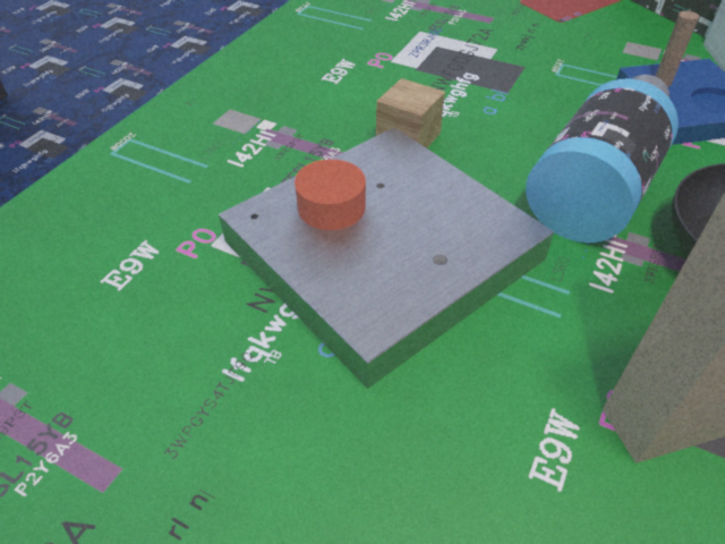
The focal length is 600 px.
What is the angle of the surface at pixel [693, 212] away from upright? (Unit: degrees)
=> 45 degrees.
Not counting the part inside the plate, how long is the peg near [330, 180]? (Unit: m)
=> 0.019 metres.
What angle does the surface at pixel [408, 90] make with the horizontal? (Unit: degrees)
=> 0 degrees.
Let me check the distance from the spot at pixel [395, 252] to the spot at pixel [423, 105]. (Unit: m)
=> 0.125 metres.
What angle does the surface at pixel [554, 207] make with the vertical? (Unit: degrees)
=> 0 degrees.
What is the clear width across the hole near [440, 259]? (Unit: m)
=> 0.008 metres.
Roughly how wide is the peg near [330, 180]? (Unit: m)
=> 0.039 metres.
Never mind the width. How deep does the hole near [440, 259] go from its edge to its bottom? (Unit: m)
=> 0.004 metres.
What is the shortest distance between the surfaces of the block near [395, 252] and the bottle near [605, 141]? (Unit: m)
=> 0.015 metres.
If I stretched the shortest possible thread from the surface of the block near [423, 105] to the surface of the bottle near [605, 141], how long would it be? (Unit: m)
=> 0.081 metres.
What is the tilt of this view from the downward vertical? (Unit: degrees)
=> 43 degrees.
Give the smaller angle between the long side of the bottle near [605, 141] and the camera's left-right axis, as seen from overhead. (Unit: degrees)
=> 56 degrees.
